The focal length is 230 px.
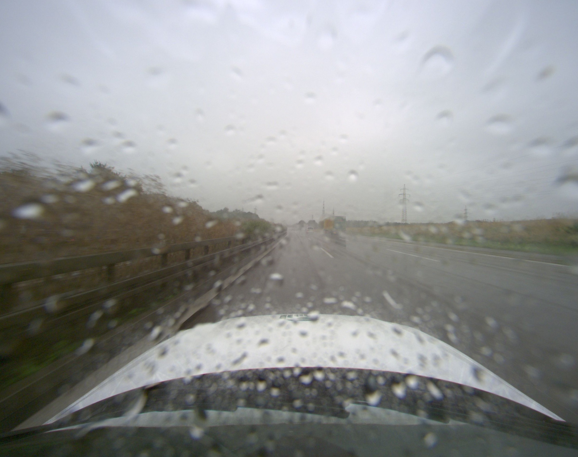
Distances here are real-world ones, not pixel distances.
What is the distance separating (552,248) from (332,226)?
32957mm

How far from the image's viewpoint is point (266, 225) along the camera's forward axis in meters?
18.7

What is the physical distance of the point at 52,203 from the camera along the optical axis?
10.7 feet

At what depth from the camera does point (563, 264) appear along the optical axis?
8.63m

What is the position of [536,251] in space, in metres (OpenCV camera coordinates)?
(14.73, 1.33, 13.34)

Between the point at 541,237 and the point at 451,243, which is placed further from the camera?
the point at 451,243

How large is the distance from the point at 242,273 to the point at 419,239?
2492 cm

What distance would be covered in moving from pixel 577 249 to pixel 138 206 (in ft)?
70.6

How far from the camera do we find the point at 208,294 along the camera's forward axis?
17.7ft

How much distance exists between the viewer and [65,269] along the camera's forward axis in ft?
10.1

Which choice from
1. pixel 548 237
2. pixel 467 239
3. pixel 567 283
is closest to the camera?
pixel 567 283

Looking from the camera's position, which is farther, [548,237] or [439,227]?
[439,227]

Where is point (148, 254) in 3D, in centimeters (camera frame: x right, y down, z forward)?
(-255, 47, 430)

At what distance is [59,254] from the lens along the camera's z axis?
311cm

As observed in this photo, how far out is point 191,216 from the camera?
716cm

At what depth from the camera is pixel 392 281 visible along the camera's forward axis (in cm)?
631

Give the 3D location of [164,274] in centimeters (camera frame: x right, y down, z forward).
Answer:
(-254, 92, 484)

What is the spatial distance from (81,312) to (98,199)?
179cm

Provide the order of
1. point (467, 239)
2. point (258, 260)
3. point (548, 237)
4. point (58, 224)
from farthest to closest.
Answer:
point (467, 239)
point (548, 237)
point (258, 260)
point (58, 224)

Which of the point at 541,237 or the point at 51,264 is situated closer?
the point at 51,264

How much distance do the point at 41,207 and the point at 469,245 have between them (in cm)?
2371

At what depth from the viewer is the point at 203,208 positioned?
7846mm

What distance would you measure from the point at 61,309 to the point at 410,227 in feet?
136
